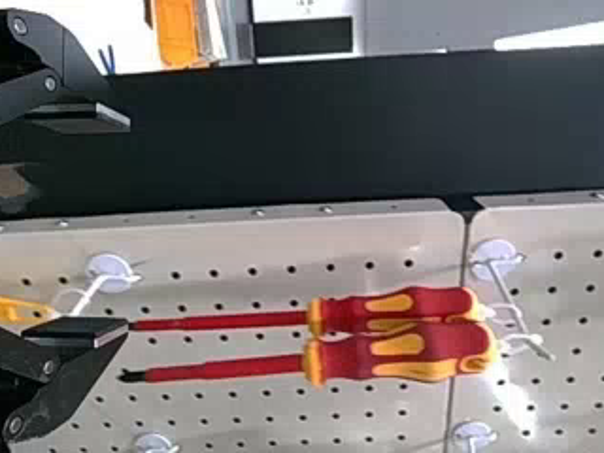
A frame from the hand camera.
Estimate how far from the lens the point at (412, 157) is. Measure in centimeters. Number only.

30.9

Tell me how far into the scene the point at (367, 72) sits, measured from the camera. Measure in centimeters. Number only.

29.0

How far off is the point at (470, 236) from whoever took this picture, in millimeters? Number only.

295

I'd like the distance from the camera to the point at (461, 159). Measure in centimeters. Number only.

30.9

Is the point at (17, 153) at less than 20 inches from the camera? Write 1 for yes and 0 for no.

1

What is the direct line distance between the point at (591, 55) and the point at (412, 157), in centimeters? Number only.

14.1

